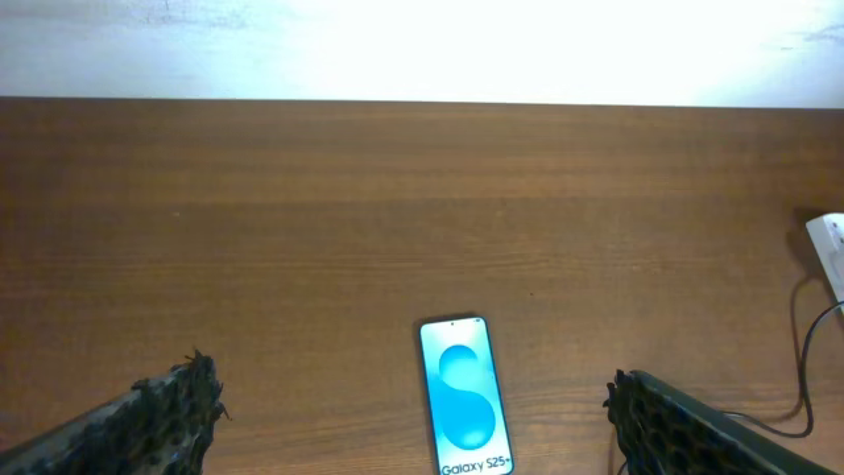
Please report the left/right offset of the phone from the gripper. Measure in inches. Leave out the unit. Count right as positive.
1.7
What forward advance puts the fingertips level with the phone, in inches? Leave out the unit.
10.1
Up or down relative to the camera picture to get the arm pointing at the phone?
down
